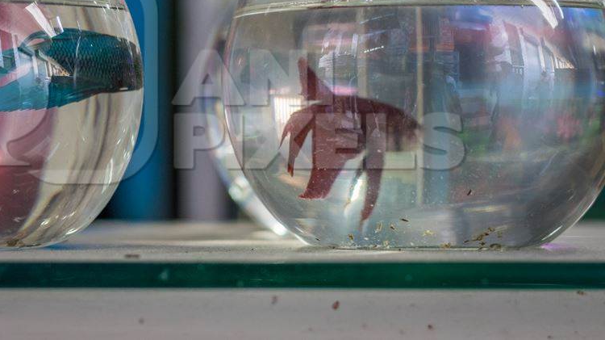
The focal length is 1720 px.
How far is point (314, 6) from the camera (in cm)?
51.2
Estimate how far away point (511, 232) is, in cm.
50.5
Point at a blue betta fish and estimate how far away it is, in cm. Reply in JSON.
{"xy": [52, 71], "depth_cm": 50.3}
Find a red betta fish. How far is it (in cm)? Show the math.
Position in the image: (343, 135)
Edges: (302, 108), (383, 161)
Size in pixels = sqrt((383 - 302)^2 + (161 - 108)^2) = 97 px
Real size: about 2.8 cm
Depth = focal length * real size / size in pixels = 1720 * 2.8 / 97 = 49.6 cm
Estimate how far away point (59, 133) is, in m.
0.501
